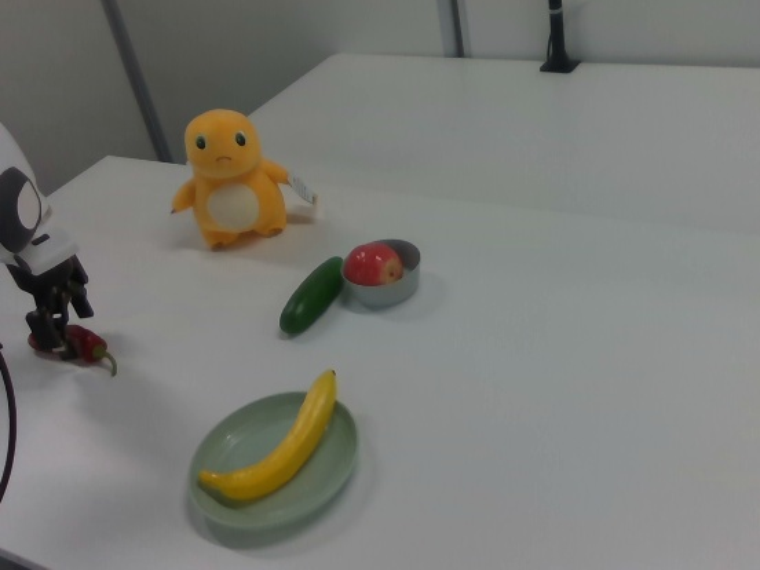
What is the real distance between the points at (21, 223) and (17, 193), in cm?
3.5
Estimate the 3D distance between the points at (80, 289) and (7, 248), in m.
0.25
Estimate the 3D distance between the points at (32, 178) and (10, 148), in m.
0.05
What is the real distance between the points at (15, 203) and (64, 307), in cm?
22.9
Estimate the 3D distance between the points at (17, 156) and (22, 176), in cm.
4.1
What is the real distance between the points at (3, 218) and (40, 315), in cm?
20.0
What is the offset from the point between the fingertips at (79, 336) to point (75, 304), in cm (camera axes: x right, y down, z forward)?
-1.4, -4.5, 1.8
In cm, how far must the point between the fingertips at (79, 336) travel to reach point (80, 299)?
5.5
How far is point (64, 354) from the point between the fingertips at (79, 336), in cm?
5.6
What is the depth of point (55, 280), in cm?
111.4
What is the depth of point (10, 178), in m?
0.98
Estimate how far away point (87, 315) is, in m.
1.25
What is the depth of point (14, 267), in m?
1.09
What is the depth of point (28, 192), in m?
1.00
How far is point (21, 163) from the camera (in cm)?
103.2
